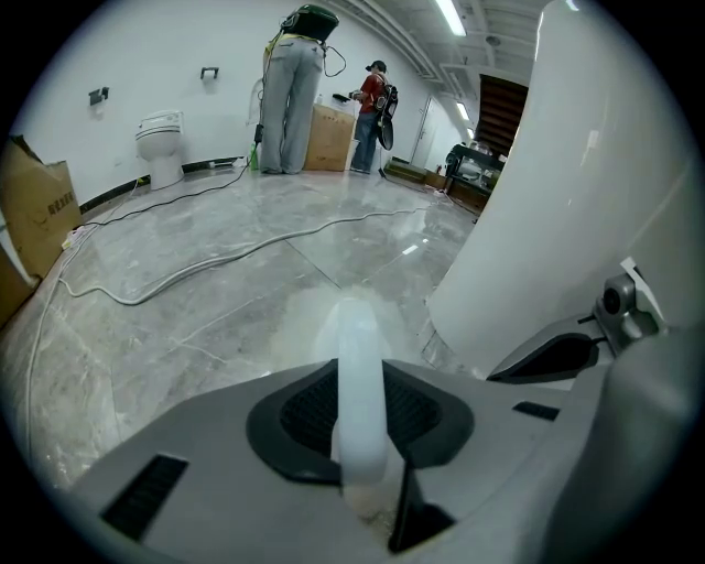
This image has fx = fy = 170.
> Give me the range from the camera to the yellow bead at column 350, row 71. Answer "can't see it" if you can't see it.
can't see it
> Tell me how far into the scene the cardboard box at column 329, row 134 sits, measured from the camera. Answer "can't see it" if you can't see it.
~130.9 cm.
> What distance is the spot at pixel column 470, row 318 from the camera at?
~20.9 cm.
